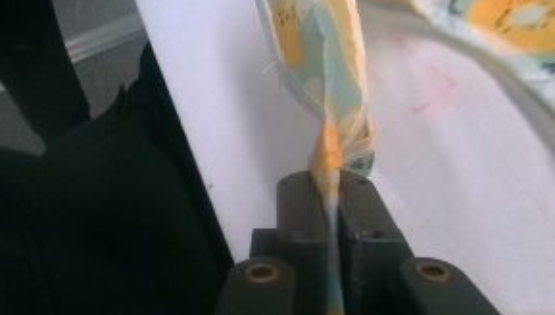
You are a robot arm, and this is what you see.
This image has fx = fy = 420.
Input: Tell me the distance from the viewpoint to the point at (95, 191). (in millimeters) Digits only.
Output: 215
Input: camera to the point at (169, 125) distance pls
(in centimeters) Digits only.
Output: 20.8
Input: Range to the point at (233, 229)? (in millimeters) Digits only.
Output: 161
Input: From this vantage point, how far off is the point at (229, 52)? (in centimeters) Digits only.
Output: 21.0
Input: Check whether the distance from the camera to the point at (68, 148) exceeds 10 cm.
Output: yep
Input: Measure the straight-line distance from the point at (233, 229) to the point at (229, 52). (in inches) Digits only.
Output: 3.7
